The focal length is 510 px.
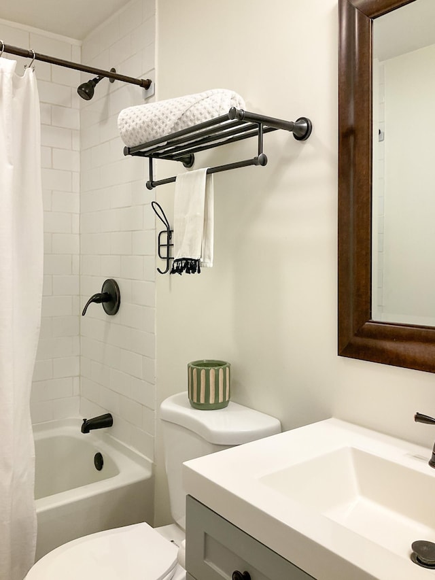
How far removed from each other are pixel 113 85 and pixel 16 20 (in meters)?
0.60

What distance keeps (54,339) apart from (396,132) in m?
2.06

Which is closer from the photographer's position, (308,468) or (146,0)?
(308,468)

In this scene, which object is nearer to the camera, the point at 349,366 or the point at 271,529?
the point at 271,529

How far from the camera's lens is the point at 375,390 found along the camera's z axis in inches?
50.9

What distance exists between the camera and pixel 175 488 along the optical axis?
1.64 m

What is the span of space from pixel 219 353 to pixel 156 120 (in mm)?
802

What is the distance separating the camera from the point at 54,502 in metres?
1.88

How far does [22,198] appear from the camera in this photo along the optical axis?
1822 mm

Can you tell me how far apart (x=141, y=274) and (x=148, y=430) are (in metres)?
0.67

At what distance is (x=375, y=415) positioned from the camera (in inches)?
50.9

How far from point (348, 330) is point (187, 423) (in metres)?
0.57

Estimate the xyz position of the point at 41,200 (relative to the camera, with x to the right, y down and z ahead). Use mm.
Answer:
(-643, -325, 1857)

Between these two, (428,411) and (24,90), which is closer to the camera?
(428,411)

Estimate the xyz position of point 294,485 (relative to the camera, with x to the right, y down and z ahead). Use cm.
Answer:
(16, 42, 109)

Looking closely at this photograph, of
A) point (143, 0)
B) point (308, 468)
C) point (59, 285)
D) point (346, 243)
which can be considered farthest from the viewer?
point (59, 285)

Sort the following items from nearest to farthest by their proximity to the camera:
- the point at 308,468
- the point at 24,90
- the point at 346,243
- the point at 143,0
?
the point at 308,468 → the point at 346,243 → the point at 24,90 → the point at 143,0

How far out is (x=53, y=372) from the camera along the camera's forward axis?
2.71 m

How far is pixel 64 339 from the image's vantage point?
2.73m

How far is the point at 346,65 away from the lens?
1.31 meters

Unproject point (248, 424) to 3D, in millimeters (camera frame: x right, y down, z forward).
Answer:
(91, 394, 1491)

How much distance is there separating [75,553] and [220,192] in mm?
1225

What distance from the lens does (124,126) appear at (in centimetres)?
168
